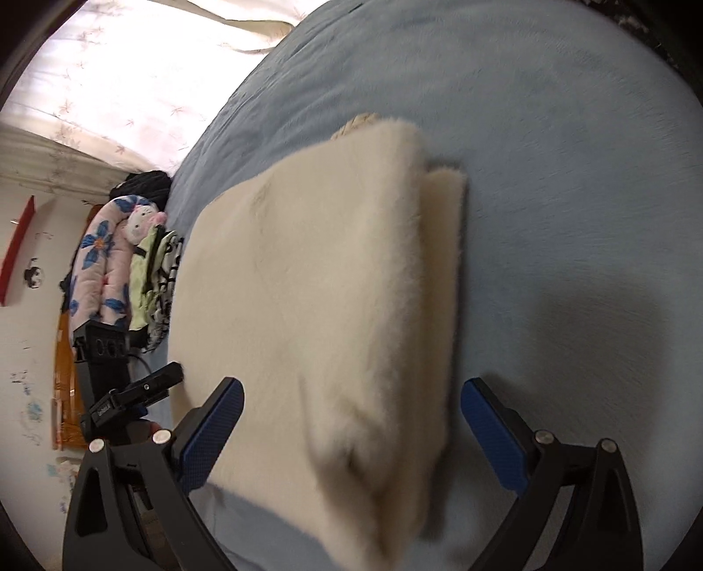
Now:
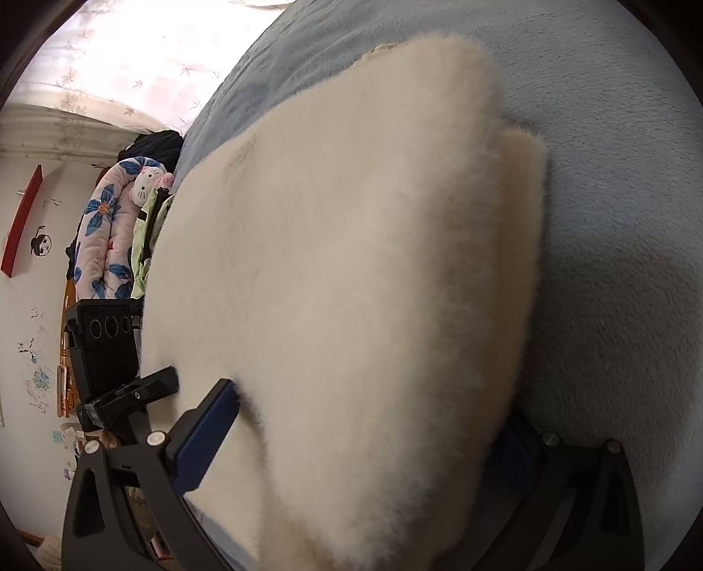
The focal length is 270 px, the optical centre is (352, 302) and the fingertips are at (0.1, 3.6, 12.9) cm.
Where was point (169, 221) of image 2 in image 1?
[189, 250]
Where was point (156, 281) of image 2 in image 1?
[179, 303]
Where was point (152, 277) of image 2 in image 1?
[176, 300]
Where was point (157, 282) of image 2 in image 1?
[180, 304]
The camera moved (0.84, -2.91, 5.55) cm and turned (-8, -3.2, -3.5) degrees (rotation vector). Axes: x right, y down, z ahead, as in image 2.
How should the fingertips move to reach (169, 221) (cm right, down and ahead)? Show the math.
Same point in image 1: (189, 250)
Lens distortion: too large to triangulate
Estimated depth ~ 19.8 cm
Right of the camera ~ -16.8 cm
Down from the camera ~ -7.4 cm
From the fingertips = (right, down, depth) - fingertips = (-16.8, -7.4, 19.8) - (0.1, 3.6, 12.9) = (-16.9, -11.0, 6.9) cm
Between the fingers? no
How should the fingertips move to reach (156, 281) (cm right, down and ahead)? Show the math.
Same point in image 1: (179, 303)
Lens distortion: too large to triangulate
Estimated depth ~ 17.9 cm
Right of the camera ~ -16.1 cm
Down from the camera ~ -1.8 cm
From the fingertips = (right, down, depth) - fingertips = (-16.1, -1.8, 17.9) - (0.1, 3.6, 12.9) = (-16.2, -5.4, 5.0) cm
Between the fingers? no
